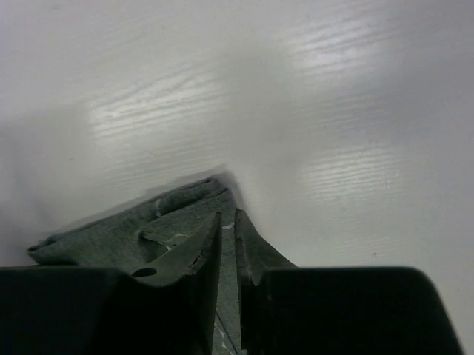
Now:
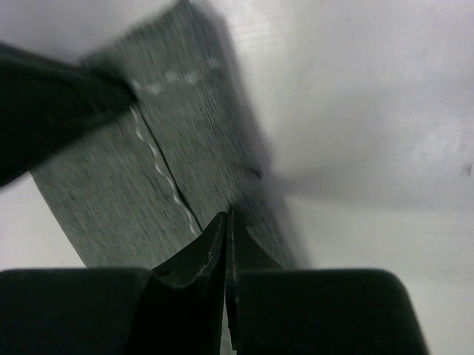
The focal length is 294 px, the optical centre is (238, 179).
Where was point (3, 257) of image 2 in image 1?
out of view
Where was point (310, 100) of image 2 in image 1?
[277, 228]
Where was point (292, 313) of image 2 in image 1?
on the gripper
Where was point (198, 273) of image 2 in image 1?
on the gripper
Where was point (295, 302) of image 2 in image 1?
on the gripper
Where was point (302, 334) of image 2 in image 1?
on the gripper
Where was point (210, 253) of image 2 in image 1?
on the gripper
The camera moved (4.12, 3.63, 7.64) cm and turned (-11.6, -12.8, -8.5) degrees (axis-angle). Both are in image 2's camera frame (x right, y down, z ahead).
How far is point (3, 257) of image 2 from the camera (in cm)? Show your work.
Same point in image 1: out of view, so can't triangulate
Estimated depth: about 33.2 cm
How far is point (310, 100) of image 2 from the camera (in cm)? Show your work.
Same point in image 1: (277, 228)
Lens distortion: small
Corrected for the turn = (277, 228) rotated by (11.6, 12.8, 8.5) degrees = (342, 179)
Shift in y = 179 - 100 = 79 px
Pixels from centre = 179 - 179 = 0 px
Depth = (focal length * move down - pixels from centre * move ahead) / shift = (294 * 3.63 - 0 * 7.64) / 79 = (1067.22 - 0) / 79 = 1067.22 / 79 = 13.5 cm
